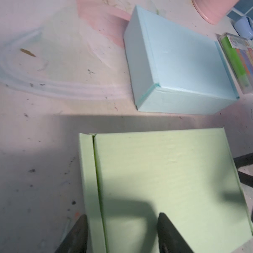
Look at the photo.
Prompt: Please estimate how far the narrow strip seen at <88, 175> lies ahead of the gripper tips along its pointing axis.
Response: 0.8 centimeters

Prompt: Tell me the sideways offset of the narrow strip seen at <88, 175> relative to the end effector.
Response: left by 2.0 centimeters

